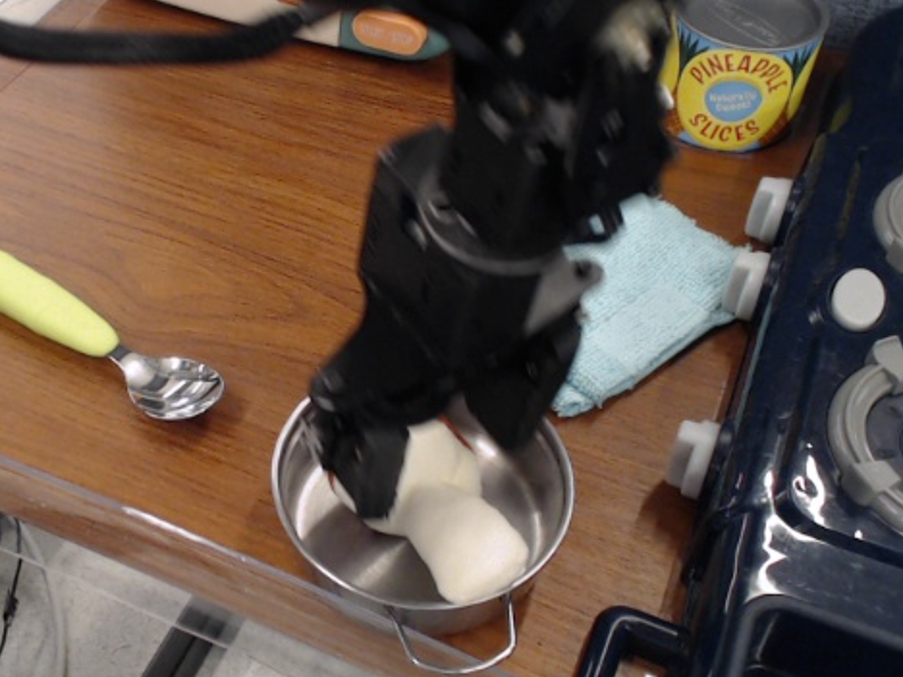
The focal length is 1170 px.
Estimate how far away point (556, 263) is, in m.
0.291
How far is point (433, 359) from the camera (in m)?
0.322
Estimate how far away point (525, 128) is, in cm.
26.7
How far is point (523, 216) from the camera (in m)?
0.277
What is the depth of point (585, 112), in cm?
24.5
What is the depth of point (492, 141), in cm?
27.3
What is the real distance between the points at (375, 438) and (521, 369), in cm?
6.5
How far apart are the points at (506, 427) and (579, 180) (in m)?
0.135
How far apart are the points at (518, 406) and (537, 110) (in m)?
0.126
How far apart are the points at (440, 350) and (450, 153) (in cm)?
5.9
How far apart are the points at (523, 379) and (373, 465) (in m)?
0.064
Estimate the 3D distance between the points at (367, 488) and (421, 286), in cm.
6.3
